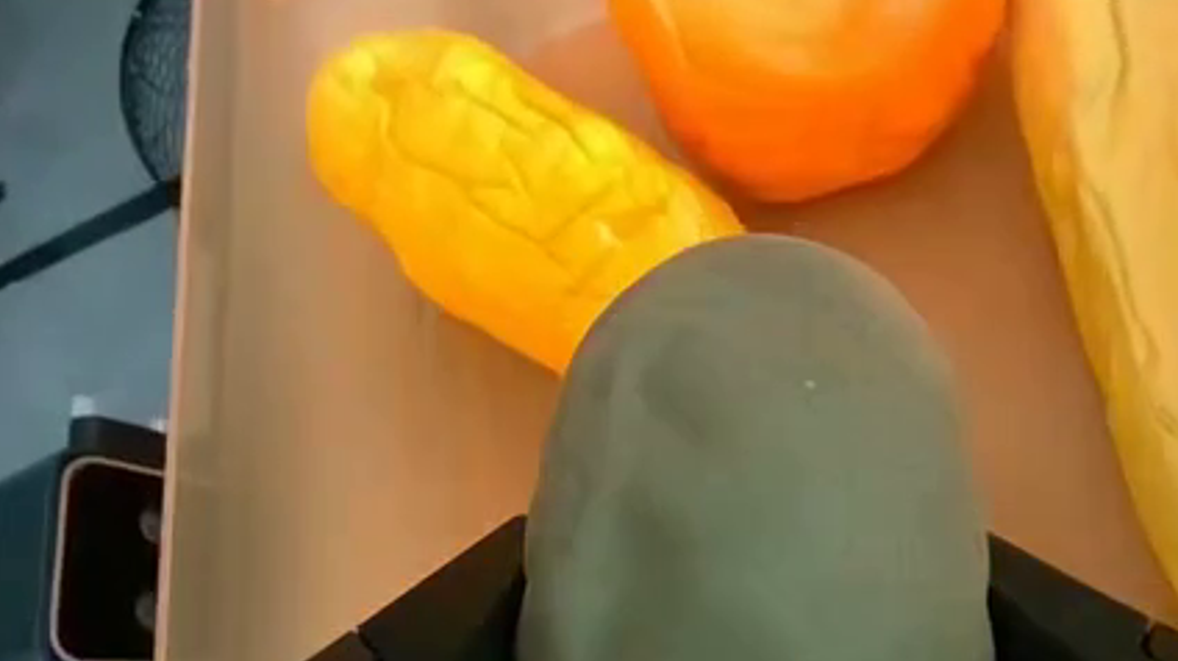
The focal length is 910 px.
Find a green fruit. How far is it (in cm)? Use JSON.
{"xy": [757, 651], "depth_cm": 7.2}
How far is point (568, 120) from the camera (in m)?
0.16
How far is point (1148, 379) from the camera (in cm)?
12.6
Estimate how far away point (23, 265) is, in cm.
174.8
